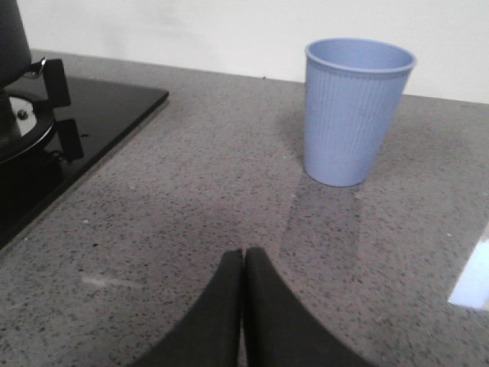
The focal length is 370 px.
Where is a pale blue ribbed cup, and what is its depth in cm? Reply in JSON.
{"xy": [355, 76], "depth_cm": 25.2}
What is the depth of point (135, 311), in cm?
21.4
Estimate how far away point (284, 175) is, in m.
0.333
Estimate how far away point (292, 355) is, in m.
0.063
